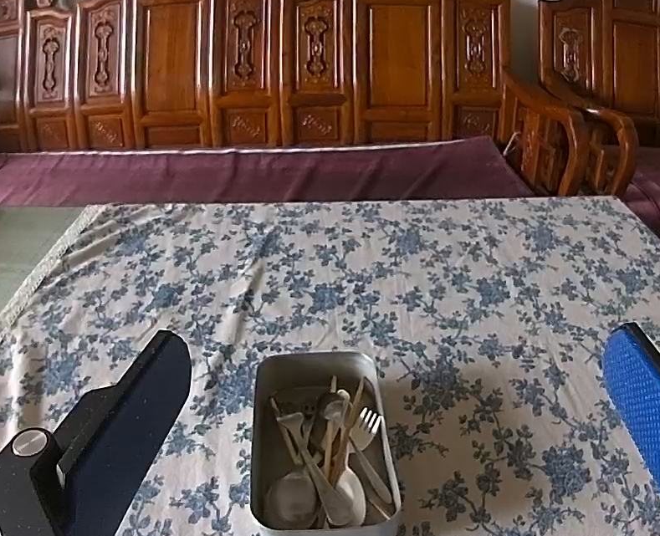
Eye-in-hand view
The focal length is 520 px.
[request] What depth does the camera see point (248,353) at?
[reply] Close to 24.3 in.
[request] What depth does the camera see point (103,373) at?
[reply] Close to 22.9 in.
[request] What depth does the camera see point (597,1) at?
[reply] Close to 51.8 in.
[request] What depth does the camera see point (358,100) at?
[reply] Close to 57.8 in.
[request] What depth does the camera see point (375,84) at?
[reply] Close to 57.2 in.
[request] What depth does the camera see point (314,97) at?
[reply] Close to 57.9 in.
